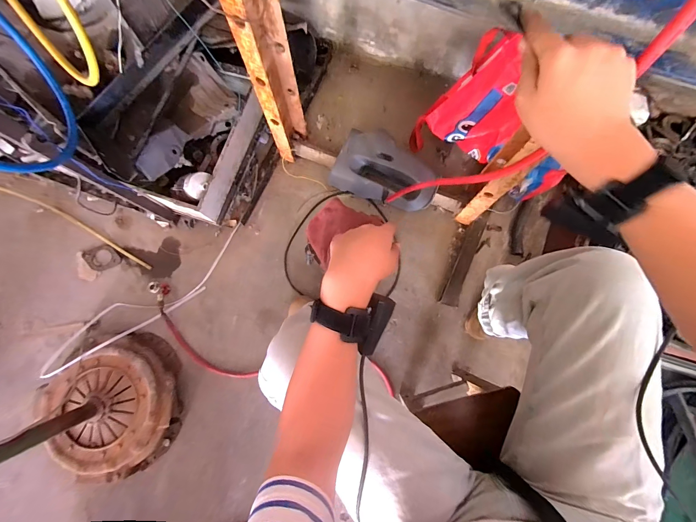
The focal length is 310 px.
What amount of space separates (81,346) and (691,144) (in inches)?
67.59

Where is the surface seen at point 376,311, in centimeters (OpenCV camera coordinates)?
(3.3, 5.8, 35.8)

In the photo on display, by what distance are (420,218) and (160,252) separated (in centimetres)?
78.8

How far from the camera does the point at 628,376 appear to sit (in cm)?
37.4

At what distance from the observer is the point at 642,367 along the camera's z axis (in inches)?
14.63

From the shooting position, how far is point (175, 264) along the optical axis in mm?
932

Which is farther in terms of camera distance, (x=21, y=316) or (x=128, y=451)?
(x=21, y=316)

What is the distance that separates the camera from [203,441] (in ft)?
2.734

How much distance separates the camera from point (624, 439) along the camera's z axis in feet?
1.212

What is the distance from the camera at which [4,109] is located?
1.657ft

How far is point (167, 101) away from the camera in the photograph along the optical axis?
77.8 cm

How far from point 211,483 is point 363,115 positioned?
113.7 centimetres

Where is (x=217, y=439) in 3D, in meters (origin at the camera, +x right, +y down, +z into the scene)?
(-0.347, 0.476, 0.829)

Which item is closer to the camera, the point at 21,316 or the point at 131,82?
the point at 131,82

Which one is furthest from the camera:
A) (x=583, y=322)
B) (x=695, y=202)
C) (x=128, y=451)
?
(x=128, y=451)

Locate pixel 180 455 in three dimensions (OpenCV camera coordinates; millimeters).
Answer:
(-449, 521, 830)

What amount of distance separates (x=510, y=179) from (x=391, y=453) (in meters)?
0.561

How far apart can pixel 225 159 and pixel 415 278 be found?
0.602 m

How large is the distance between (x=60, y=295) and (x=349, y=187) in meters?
0.903

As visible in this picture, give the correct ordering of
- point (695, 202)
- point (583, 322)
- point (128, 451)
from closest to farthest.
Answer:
point (695, 202) < point (583, 322) < point (128, 451)

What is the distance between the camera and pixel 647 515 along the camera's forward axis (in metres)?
0.369

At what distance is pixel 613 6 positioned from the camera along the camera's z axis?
12.37 inches

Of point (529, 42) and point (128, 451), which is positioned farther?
point (128, 451)
